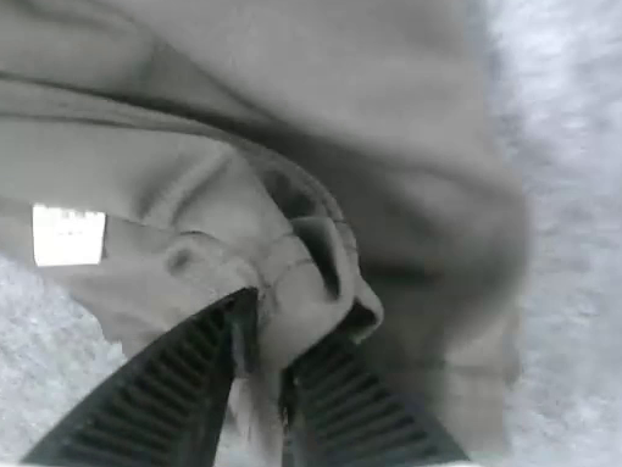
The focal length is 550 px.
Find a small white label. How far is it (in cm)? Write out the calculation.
Pixel: (70, 235)
Edges: (33, 235), (104, 235)
Size in the image = 104 − 33 = 71 px
Physical size ≈ 2.0 cm
Depth = focal length × physical size / size in the image = 550 × 2.0 / 71 = 15.5 cm
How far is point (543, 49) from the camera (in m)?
0.14
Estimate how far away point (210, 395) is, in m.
0.10
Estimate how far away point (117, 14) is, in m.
0.14
